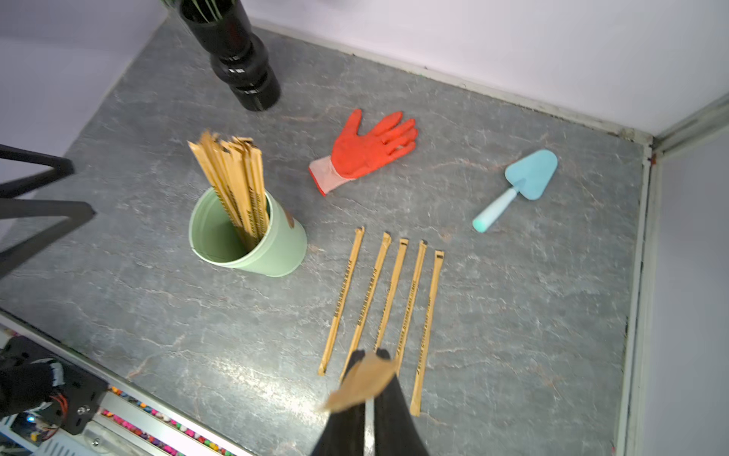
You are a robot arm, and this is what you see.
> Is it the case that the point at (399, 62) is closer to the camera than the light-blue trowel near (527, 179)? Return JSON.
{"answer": false}
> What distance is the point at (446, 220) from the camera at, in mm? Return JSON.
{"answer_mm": 468}
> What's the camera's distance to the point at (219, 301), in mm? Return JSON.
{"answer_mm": 448}
